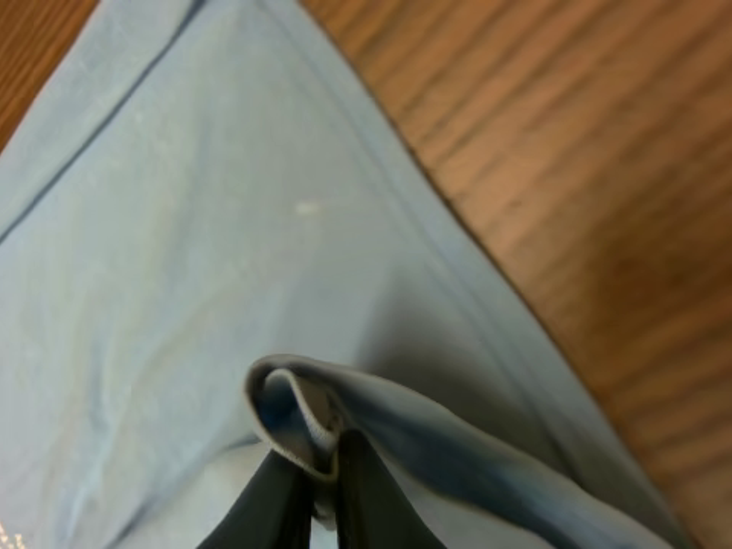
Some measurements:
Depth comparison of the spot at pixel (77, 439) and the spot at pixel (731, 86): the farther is the spot at pixel (77, 439).
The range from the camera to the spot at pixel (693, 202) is 0.12 m.
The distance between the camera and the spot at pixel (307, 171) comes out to 0.16 m.
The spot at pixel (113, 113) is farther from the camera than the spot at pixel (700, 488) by 0.06 m.
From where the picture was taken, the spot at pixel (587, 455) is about 0.14 m away.
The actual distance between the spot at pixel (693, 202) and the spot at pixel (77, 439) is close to 0.23 m.
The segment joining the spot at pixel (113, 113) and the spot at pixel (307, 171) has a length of 0.09 m.
